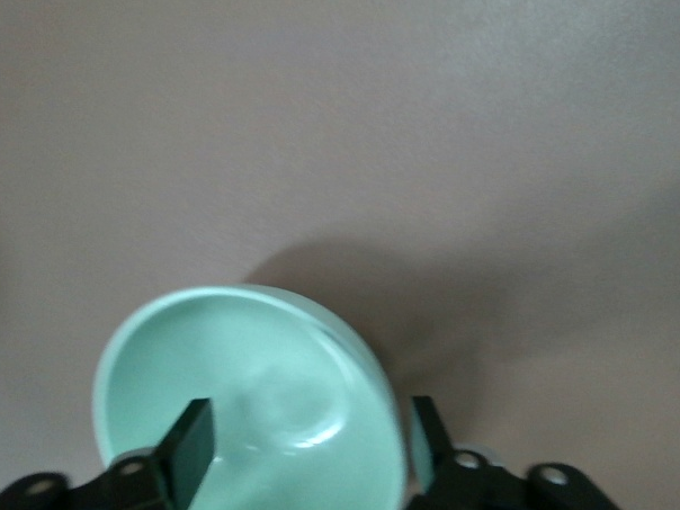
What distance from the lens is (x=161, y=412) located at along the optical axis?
19.3 centimetres

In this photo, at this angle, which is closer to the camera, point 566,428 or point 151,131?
point 566,428

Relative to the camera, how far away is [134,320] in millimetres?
169

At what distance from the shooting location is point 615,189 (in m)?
0.172

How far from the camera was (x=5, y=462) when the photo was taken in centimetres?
28.2

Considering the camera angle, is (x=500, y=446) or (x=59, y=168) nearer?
(x=500, y=446)

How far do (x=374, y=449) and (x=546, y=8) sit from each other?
0.190m

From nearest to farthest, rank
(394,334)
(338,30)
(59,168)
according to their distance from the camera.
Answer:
(338,30) → (394,334) → (59,168)

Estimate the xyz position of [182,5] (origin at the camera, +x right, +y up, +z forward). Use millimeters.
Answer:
(-73, 116, 199)

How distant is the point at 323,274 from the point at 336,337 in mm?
47

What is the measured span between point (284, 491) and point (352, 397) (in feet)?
0.174

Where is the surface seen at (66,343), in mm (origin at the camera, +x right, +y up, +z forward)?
(-159, -52, 252)

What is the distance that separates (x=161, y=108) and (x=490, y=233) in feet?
0.546

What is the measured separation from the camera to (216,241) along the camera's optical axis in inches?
8.60

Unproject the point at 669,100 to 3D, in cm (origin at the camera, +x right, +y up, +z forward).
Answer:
(12.4, 5.8, 16.2)

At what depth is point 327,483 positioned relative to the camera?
19.3 cm

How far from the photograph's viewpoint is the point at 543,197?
179mm

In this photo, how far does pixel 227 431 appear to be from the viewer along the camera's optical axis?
0.210m

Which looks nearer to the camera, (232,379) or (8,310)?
(232,379)

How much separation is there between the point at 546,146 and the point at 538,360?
0.093 m

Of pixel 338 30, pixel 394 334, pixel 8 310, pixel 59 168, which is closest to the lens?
pixel 338 30

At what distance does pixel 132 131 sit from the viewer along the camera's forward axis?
0.218m

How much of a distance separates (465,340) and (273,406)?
0.097 m
